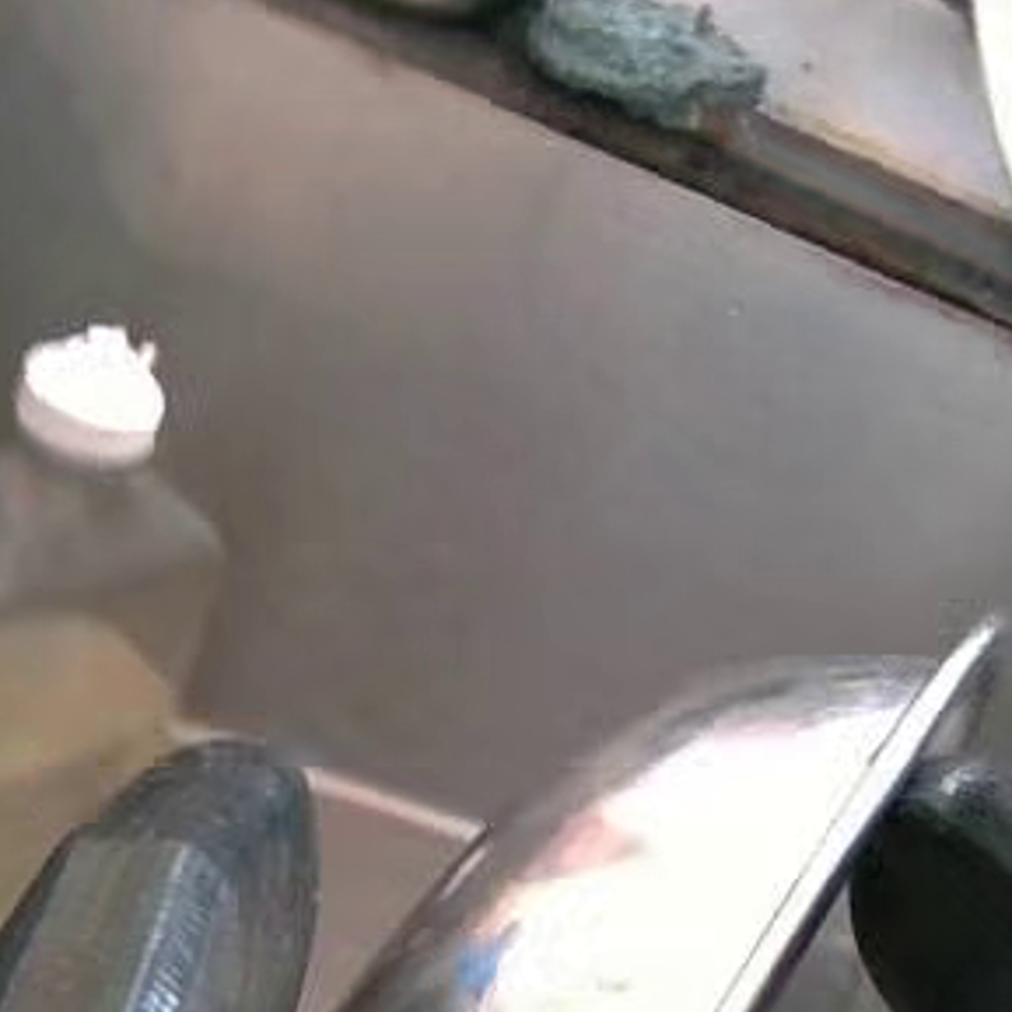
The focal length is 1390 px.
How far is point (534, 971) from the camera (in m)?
0.086
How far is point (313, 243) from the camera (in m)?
0.356
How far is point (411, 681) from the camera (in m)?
0.433
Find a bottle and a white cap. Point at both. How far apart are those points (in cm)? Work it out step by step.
Bottle: pixel (26, 590), depth ≈ 29.8 cm
White cap: pixel (89, 397), depth ≈ 28.3 cm
Gap across the image ≈ 4.2 cm
Depth gap = 29.8 - 28.3 = 1.5 cm
Total distance = sqrt(gap across the image^2 + depth gap^2) = sqrt(4.2^2 + 1.5^2) = 4.5 cm
